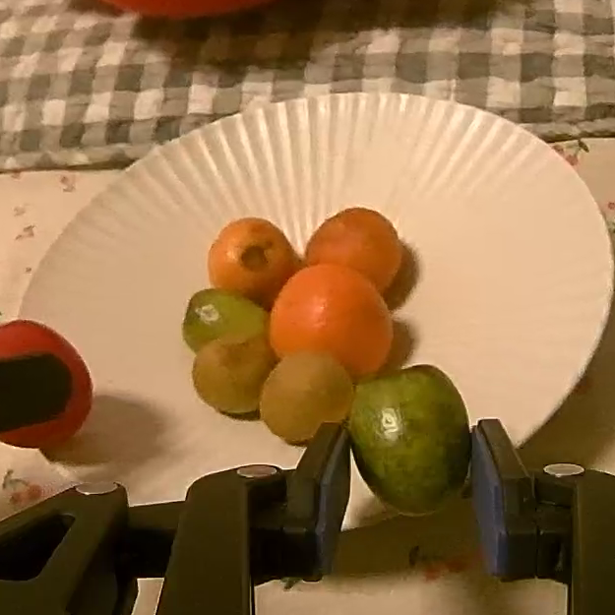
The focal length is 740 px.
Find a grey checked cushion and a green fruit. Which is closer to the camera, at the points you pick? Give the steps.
Grey checked cushion: pixel (580, 29), depth ≈ 35.0 cm
Green fruit: pixel (410, 419), depth ≈ 13.3 cm
Compare the depths: 13.3 < 35.0
Answer: green fruit
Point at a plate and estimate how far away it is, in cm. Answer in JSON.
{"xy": [503, 233], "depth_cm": 27.0}
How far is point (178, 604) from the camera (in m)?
0.065
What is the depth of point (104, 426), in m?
0.218
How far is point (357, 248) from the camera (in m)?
0.263
